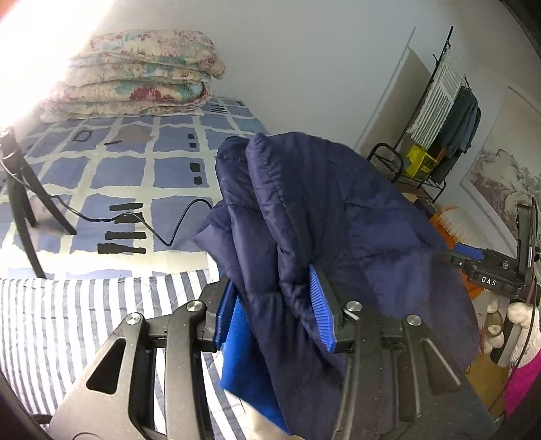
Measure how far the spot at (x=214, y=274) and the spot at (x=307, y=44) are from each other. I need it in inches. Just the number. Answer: 53.6
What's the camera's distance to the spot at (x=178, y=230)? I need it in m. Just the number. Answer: 0.317
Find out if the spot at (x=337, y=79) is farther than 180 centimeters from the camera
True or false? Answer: false
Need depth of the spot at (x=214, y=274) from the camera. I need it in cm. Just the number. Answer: 26.6
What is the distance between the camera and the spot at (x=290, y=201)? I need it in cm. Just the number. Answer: 13.3
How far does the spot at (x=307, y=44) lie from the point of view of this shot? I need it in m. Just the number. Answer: 0.968
